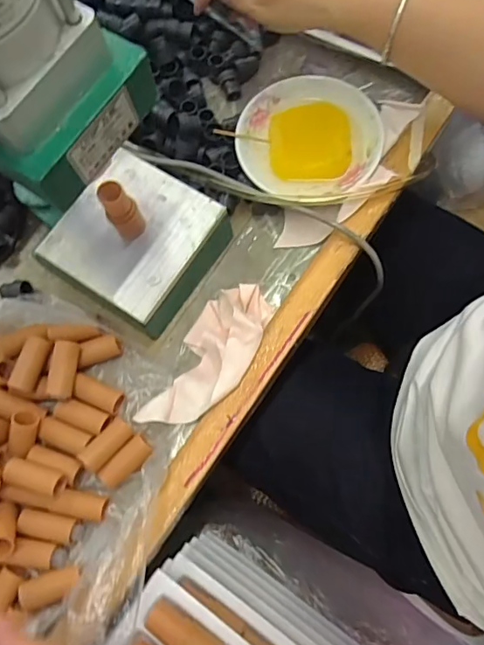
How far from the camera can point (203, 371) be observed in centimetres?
44.5

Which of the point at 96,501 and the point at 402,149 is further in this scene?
the point at 402,149

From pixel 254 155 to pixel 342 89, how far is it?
105 millimetres

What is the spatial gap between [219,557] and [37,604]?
0.25m

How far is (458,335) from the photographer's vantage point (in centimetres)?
38.8

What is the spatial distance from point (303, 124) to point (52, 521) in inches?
16.32

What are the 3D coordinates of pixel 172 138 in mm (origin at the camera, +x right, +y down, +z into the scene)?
(-67, -178, 493)

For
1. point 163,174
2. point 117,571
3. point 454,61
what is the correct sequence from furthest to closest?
point 163,174 > point 454,61 > point 117,571

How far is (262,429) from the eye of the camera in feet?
1.69

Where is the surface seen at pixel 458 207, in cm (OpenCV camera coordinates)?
(36.4, -19.3, 86.2)

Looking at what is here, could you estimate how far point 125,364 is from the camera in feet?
1.50

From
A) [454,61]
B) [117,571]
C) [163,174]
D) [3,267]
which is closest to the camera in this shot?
[117,571]

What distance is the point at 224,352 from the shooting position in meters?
0.42

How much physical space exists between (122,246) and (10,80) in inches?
8.19

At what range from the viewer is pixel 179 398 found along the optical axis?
17.28 inches

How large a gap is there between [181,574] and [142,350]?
0.19 metres

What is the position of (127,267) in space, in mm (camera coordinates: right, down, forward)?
(-97, -47, 435)

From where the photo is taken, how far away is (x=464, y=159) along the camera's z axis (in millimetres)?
808

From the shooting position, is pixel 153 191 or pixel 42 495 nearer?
pixel 42 495

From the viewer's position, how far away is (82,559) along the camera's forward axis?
15.62 inches

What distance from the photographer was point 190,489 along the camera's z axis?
403 mm

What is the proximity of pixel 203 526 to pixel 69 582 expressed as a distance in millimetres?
257

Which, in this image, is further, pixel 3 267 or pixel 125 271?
pixel 3 267
